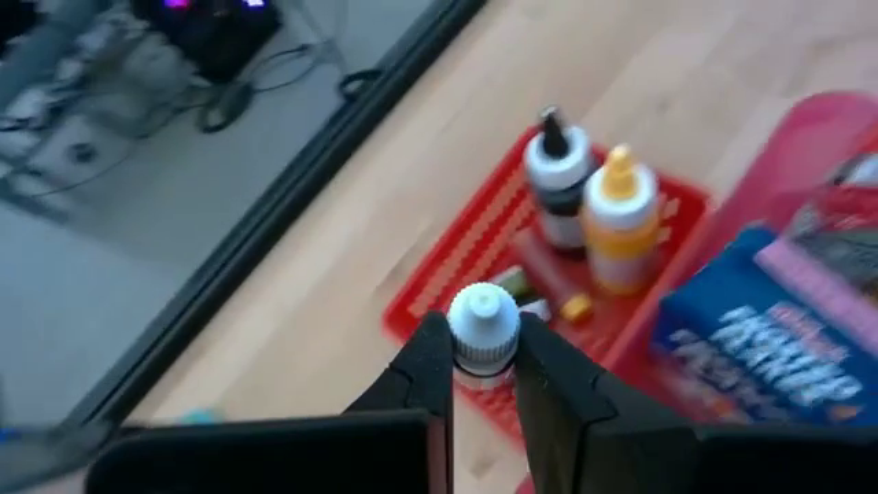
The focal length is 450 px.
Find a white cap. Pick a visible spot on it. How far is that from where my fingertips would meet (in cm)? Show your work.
Where the fingertips would meet: at (484, 329), depth: about 11.0 cm
White cap: at (483, 310), depth: about 8.8 cm
Forward = object depth - fingertip depth = 8.8 - 11.0 = -2.2 cm
Right of the fingertips: about -0.2 cm
Down from the fingertips: about -0.7 cm
Distance = sqrt(forward^2 + right^2 + down^2) = sqrt((-2.2)^2 + (-0.2)^2 + (-0.7)^2) = 2.3 cm
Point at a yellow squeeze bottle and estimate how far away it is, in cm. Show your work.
Pixel: (620, 205)
Edges: (582, 221), (657, 217)
Span in pixels = sqrt((657 - 582)^2 + (221 - 217)^2) = 75 px
Real span: about 3.1 cm
Depth = focal length * real span / span in pixels = 450 * 3.1 / 75 = 18.6 cm
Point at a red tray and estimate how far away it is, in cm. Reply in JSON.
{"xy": [468, 255], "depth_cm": 27.3}
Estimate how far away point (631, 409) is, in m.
0.061
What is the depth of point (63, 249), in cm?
214.1
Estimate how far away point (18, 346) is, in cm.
193.8
